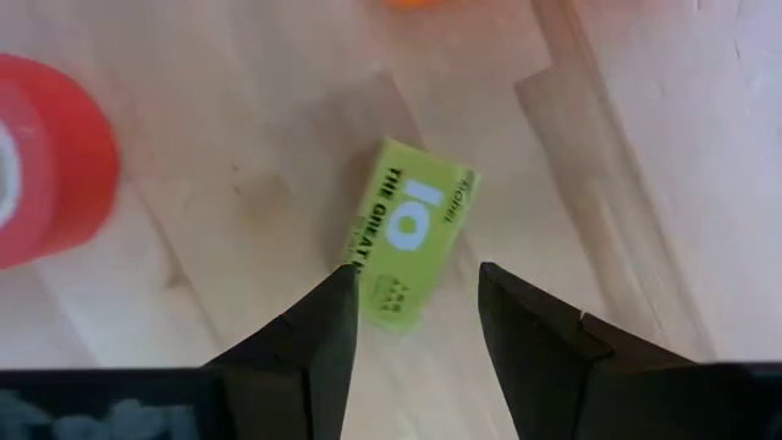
- Of two statements, 'the red roll is left of the centre' and 'the red roll is right of the centre', which is true, the second or the first?
- the first
- If y increases upward from the bottom of the image, is the y of the red roll minus the y of the yellow-green block @ [409, 249] positive or negative?
- positive
- Which has fewer pixel columns between it and the image's left edge: the yellow-green block @ [409, 249] or the red roll?
- the red roll
- If your eyes travel down the frame, which of the red roll or the yellow-green block @ [409, 249] is the final one they meet?
- the yellow-green block
